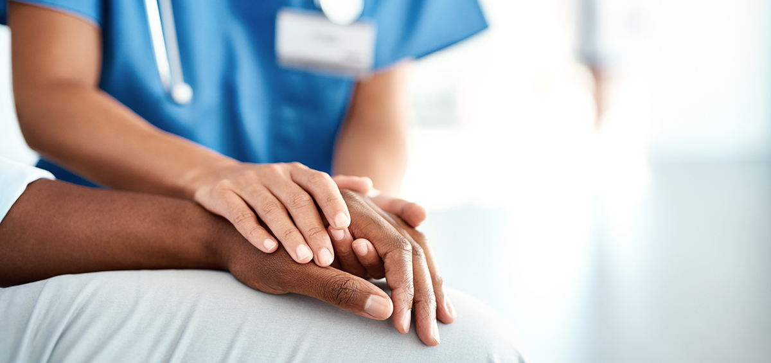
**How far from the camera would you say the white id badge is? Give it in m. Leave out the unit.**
0.461

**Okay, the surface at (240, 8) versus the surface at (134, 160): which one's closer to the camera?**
surface at (134, 160)

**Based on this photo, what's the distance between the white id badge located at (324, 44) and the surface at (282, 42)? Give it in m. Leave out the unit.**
0.036

